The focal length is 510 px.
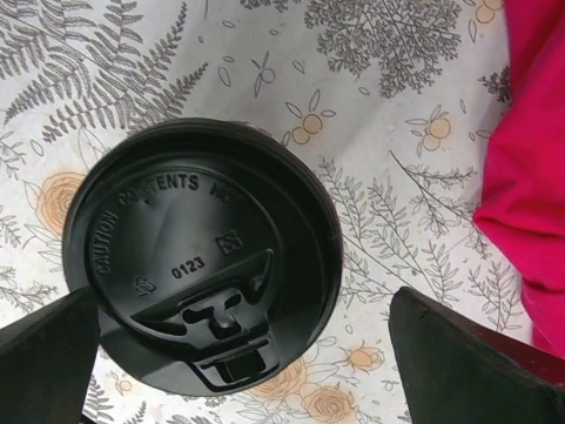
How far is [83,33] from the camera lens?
0.791ft

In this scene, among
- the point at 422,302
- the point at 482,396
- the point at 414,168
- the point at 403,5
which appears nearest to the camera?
the point at 482,396

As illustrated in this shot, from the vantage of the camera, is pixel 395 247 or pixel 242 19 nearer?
pixel 242 19

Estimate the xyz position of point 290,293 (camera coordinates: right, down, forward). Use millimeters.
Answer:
(2, 24, 148)

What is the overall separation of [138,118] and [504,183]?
18.0 cm

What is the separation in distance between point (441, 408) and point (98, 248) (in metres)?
0.103

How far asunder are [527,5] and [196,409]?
0.902 feet

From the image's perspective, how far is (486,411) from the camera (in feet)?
0.295

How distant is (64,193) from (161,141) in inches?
5.86

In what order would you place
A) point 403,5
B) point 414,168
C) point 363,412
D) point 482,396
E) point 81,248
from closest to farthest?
point 482,396 < point 81,248 < point 403,5 < point 414,168 < point 363,412

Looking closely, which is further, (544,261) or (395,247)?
(395,247)

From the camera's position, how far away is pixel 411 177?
26.0cm

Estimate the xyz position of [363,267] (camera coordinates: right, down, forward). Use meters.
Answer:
(0.043, 0.030, 0.276)

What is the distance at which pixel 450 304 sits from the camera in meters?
0.281

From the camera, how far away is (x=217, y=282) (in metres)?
0.150

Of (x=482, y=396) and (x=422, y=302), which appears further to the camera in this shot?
(x=422, y=302)

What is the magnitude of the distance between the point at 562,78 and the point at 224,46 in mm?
146

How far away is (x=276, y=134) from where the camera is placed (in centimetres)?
25.4

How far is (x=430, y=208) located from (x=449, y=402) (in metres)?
0.168

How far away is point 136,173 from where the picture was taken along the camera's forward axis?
0.142 meters

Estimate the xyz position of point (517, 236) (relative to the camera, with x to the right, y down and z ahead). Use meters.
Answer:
(0.111, 0.012, 0.248)

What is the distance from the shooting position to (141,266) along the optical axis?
150 mm

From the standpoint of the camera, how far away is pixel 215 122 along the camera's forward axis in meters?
0.147
